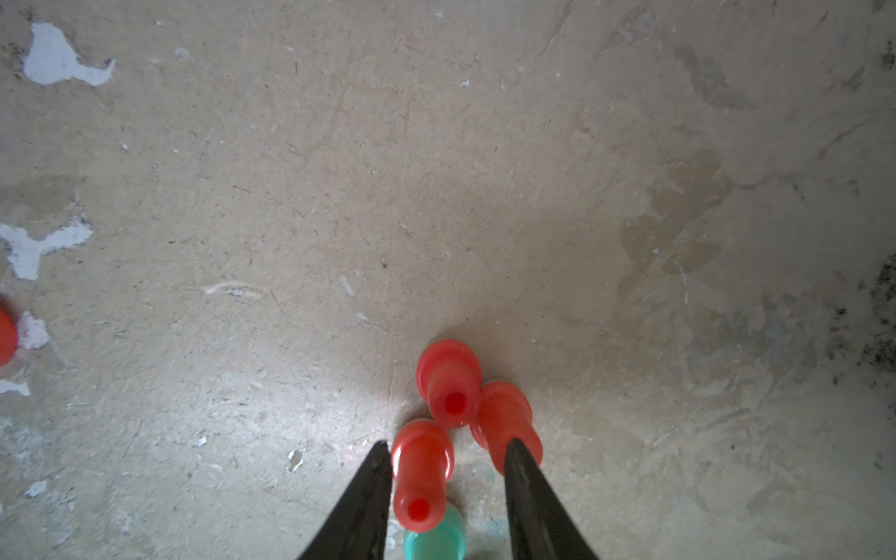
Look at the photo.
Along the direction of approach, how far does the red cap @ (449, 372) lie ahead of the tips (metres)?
The along-axis distance from the fingertips to the red cap @ (449, 372) works out to 0.023 m.

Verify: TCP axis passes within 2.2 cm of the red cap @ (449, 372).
Yes

